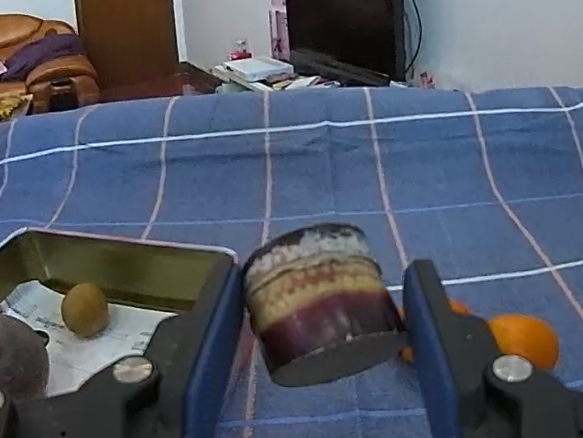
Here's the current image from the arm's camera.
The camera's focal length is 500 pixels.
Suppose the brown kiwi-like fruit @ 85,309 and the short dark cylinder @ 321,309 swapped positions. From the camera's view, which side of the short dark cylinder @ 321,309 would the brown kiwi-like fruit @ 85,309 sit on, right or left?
right

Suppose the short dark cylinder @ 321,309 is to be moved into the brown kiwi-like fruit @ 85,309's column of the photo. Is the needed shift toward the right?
no

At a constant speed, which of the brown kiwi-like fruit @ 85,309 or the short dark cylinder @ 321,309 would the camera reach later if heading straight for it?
the brown kiwi-like fruit

